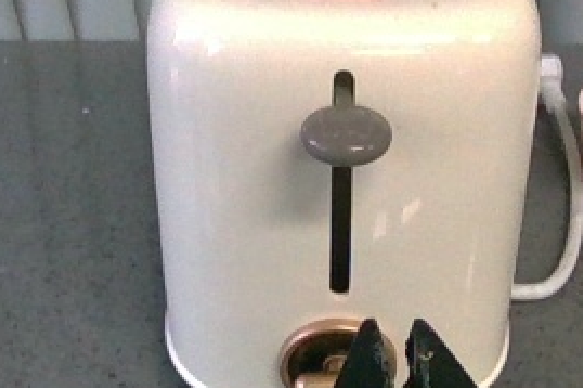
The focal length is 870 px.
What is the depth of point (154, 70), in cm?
27.1
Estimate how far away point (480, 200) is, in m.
0.271
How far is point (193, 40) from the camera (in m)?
0.256
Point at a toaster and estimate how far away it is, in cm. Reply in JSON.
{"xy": [345, 100], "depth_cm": 24.6}
